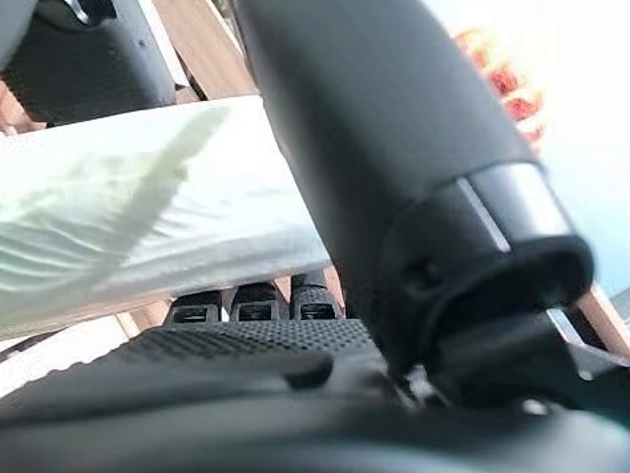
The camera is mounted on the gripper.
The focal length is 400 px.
[request] Estimate how far pixel (91, 104) lies from pixel (92, 96) in the physical scene. (in mm)
[reply] 9 millimetres.
[request] Pixel (91, 104) is how far from the camera? (in mm)
[reply] 183 millimetres.
[request] Now find how far pixel (101, 7) is from pixel (31, 84). (in mm)
[reply] 51 millimetres.
[request] distance camera pixel (31, 84)
(in mm)
[reply] 172 millimetres.
[request] From where this photo was taken, how far away is pixel (92, 49)? (in mm)
[reply] 162 millimetres.
[request] Camera distance of pixel (92, 96)? (in mm)
[reply] 175 millimetres.
[request] Checking: how far is pixel (101, 7) from my camera right now? (in mm)
[reply] 153 millimetres.
